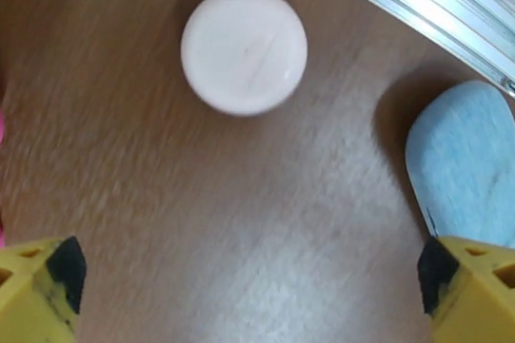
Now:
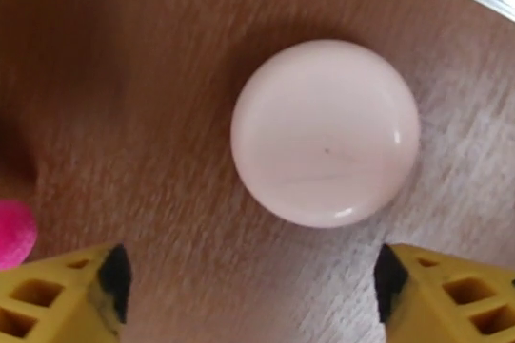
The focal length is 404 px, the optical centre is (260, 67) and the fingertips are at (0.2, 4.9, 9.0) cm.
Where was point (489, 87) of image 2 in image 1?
[346, 43]
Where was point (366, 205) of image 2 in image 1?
[264, 101]
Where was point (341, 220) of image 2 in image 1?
[248, 108]
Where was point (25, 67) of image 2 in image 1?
[12, 2]
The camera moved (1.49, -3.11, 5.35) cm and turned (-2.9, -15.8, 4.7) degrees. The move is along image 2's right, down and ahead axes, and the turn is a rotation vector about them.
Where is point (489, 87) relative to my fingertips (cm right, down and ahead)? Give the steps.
Match in image 1: (346, 43)
Lens distortion: small
With the camera's turn undone = (346, 43) rotated by (2.9, 15.8, -4.7) degrees = (470, 6)
Parallax in y = 6 - 87 = -81 px
Pixels from centre = 6 - 67 = -61 px
Depth = (focal length * move down - pixels from centre * move ahead) / parallax = (404 * (-3.11) - (-61) * 5.35) / (-81) = (-1256.44 - (-326.35)) / (-81) = -930.09 / (-81) = 11.5 cm
Right of the camera: about 7.5 cm
Down from the camera: about 0.7 cm
From the fingertips = (right, down, depth) - fingertips = (7.5, 0.7, 11.5) - (0.2, 4.9, 9.0) = (7.3, -4.2, 2.5) cm
Between the fingers? no
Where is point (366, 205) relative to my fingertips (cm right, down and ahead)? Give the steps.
Match in image 1: (264, 101)
Lens distortion: too large to triangulate
Depth by eye: about 9.2 cm
Right of the camera: about 2.6 cm
Down from the camera: about 3.4 cm
From the fingertips = (right, down, depth) - fingertips = (2.6, 3.4, 9.2) - (0.2, 4.9, 9.0) = (2.4, -1.5, 0.2) cm
Between the fingers? maybe
